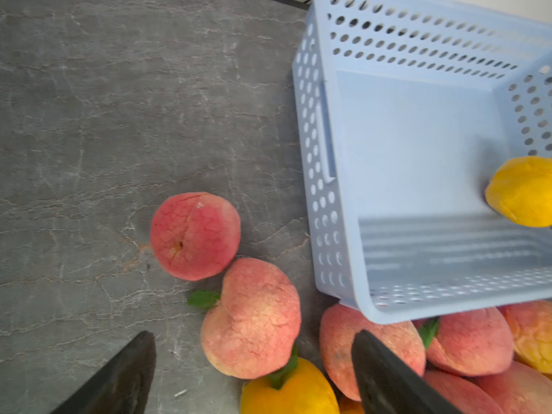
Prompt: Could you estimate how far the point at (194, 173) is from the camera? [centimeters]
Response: About 21.2 cm.

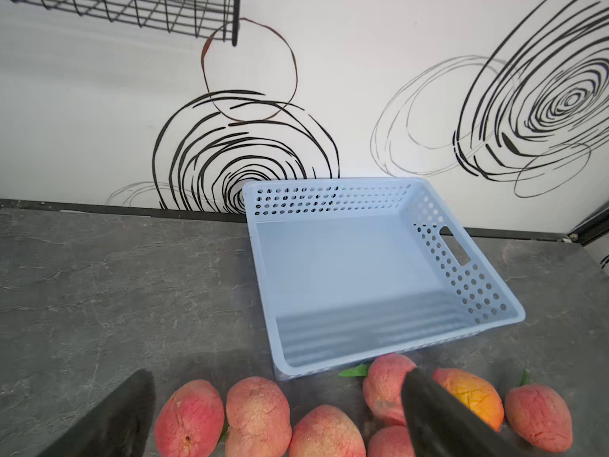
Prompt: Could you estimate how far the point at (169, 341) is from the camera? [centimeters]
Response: About 31.4 cm.

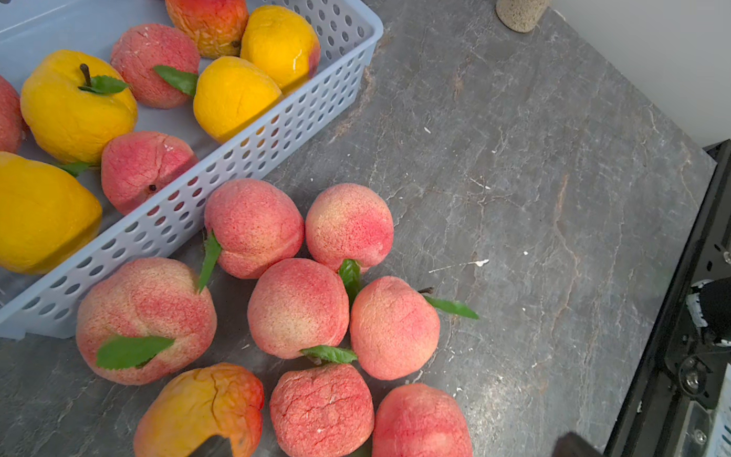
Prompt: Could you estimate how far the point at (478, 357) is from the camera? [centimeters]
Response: About 30.8 cm.

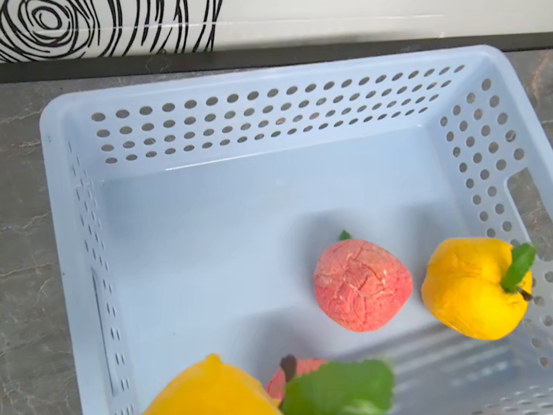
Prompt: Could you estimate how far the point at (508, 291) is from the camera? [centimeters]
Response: About 26.3 cm.

